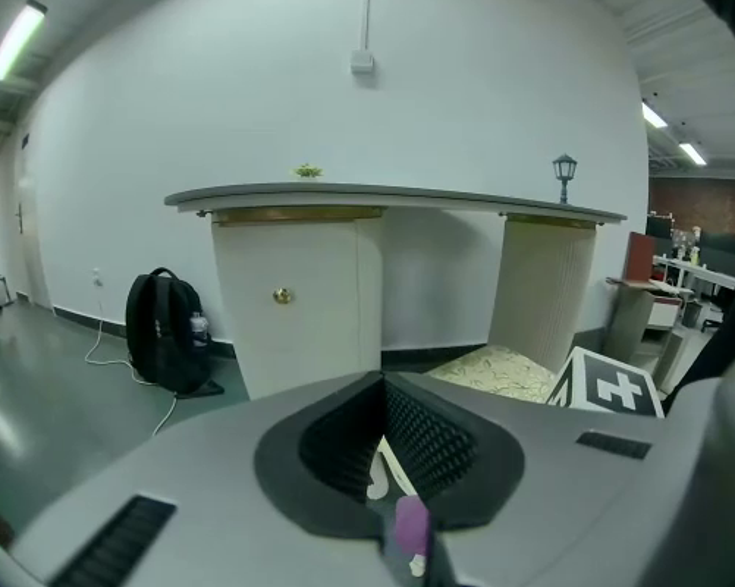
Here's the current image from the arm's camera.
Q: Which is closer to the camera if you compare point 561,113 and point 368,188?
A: point 368,188
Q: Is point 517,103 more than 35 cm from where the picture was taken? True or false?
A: true
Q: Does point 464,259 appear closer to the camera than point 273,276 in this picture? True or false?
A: false
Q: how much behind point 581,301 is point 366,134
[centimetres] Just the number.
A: 23.3
